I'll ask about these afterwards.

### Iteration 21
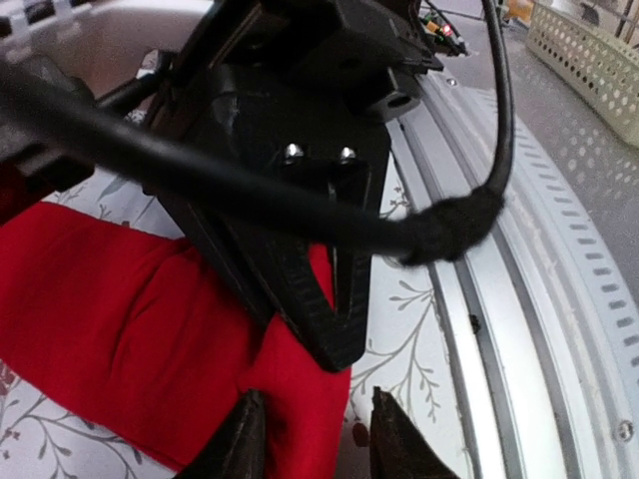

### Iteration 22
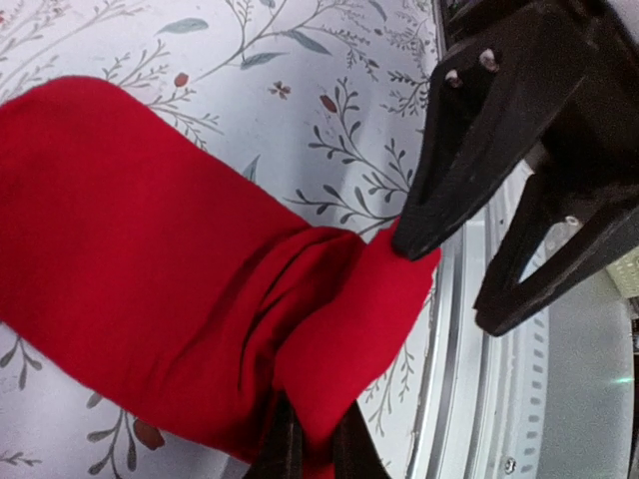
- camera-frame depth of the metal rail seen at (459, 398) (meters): 0.14
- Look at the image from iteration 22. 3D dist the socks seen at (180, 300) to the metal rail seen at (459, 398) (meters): 0.13
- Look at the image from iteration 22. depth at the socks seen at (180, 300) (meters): 0.09
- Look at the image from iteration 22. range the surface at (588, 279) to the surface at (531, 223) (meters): 0.28
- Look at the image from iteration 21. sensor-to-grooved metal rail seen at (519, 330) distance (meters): 0.13
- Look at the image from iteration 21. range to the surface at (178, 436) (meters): 0.09
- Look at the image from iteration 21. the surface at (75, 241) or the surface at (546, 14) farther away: surface at (546, 14)
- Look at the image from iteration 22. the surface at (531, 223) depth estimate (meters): 0.12
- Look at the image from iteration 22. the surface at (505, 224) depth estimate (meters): 0.21
